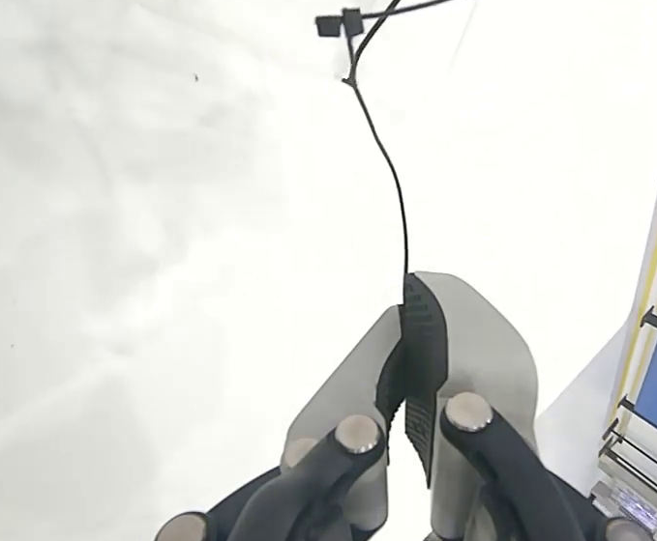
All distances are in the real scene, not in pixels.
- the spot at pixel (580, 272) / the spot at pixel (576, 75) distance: 0.211 m
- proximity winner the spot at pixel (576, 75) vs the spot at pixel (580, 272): the spot at pixel (576, 75)
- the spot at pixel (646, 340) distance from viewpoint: 3.155 m
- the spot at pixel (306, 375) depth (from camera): 0.272 m
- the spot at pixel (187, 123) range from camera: 0.173 m
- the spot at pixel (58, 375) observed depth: 0.194 m
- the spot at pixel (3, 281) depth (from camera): 0.168 m
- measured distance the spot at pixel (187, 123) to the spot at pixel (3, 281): 0.077 m
